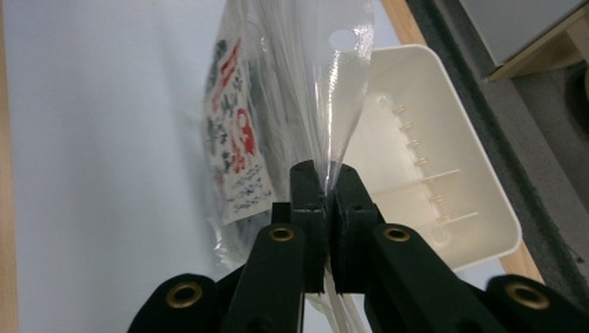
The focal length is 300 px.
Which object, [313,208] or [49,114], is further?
[49,114]

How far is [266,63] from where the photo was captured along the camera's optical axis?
0.450 ft

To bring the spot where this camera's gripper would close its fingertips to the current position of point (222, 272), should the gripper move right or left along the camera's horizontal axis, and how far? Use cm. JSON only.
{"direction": "left", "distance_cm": 7.9}

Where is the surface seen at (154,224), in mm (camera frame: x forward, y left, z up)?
(299, 138, -57)

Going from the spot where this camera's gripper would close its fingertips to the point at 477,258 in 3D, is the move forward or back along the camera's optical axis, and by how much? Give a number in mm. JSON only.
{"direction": "forward", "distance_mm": 157}

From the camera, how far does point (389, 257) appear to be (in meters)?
0.06

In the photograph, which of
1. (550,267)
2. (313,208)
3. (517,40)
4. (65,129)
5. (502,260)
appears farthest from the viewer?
(517,40)

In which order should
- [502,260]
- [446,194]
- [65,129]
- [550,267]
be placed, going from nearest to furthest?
[65,129], [446,194], [502,260], [550,267]

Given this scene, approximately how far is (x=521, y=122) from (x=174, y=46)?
1.52 m

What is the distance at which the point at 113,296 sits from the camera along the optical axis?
0.27 metres

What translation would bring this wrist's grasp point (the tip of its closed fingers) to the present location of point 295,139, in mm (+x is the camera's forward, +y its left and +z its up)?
(5, 8, 19)

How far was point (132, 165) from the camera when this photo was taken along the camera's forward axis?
0.31 m

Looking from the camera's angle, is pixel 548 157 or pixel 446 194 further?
pixel 548 157

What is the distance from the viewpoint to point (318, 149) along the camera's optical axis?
3.71 inches

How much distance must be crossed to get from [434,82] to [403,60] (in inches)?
1.70

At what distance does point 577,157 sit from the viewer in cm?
133.8

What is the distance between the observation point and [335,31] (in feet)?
0.30

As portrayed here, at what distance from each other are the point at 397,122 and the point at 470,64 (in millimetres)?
1267

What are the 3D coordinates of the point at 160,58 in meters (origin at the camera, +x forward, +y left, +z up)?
(0.360, 0.160, 0.130)

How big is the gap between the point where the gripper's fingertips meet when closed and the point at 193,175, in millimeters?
241

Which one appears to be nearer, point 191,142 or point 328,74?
point 328,74

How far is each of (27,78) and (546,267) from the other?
1534 millimetres

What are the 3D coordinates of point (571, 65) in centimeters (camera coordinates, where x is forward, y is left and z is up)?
(154.8, -143.8, 52.4)

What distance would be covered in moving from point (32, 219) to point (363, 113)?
374 mm

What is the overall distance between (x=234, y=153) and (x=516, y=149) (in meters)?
1.47

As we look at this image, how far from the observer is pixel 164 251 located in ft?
0.96

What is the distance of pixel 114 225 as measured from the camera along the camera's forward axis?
290 mm
